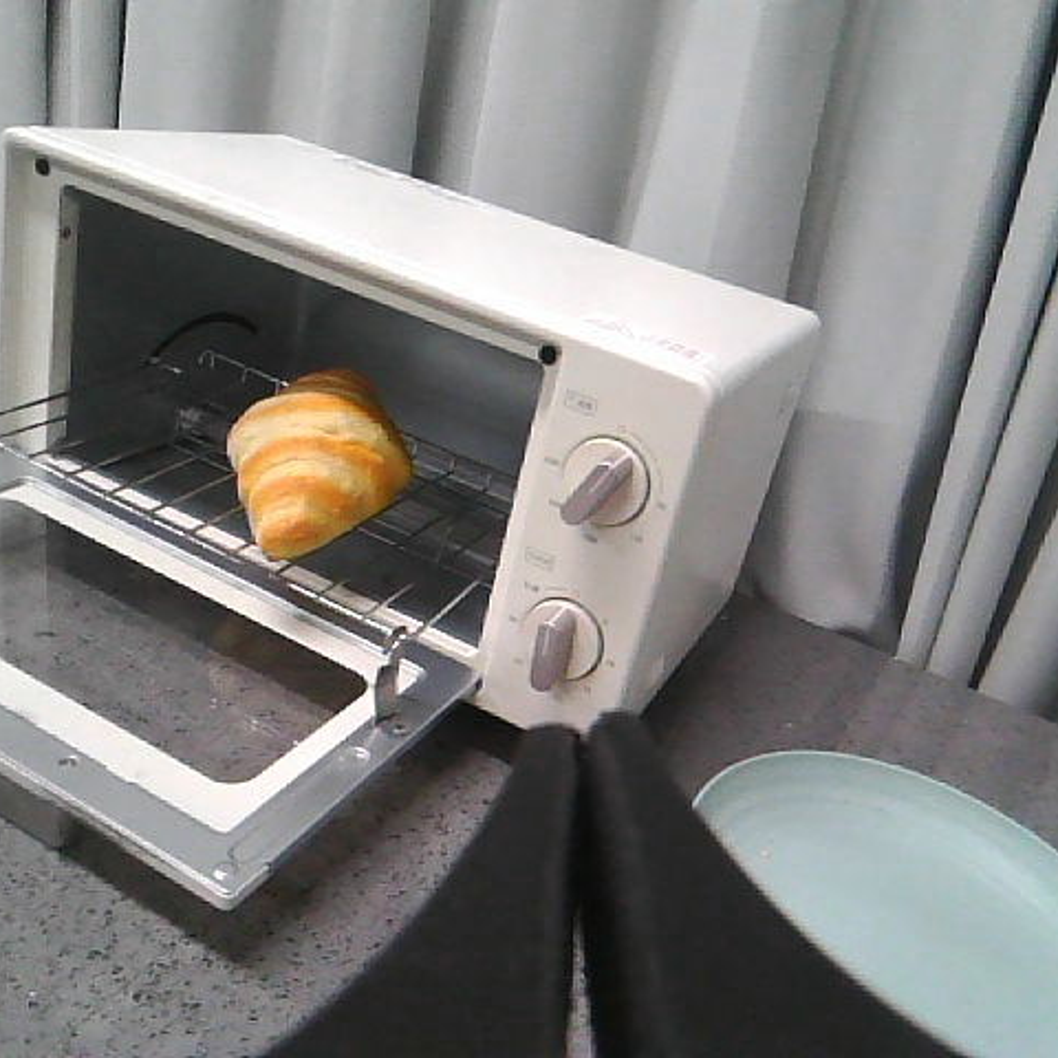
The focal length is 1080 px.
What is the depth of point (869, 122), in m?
0.665
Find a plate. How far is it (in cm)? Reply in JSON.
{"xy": [933, 904], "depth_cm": 48.2}
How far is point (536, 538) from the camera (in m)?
0.459
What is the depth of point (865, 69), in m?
0.666
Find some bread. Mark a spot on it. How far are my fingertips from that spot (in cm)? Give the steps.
Where the fingertips would meet: pixel (594, 799), depth ≈ 11.7 cm
Bread: pixel (320, 461), depth ≈ 48.9 cm
Ahead = object depth − fingertip depth = 48.9 − 11.7 = 37.2 cm
Right of the fingertips ≈ -12.2 cm
Down from the fingertips ≈ -5.2 cm
Distance = √(ahead² + right² + down²) = √(37.2² + (-12.2)² + (-5.2)²) = 39.5 cm
